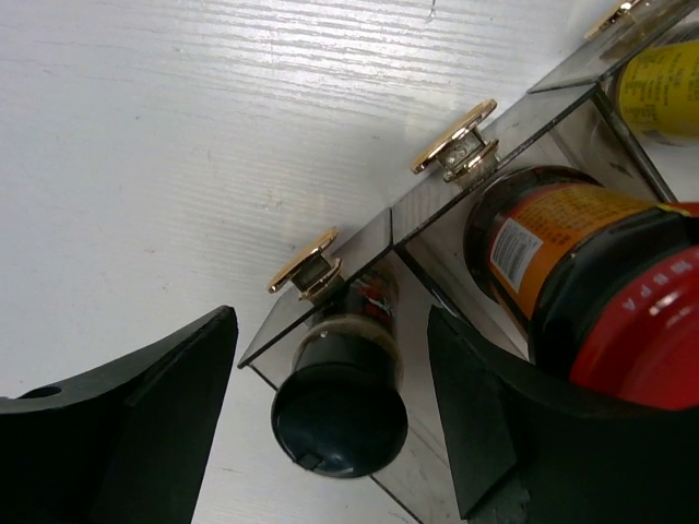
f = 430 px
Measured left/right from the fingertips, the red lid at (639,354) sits 6.3 centimeters right.
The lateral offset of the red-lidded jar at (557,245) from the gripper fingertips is 6.3 centimeters right.
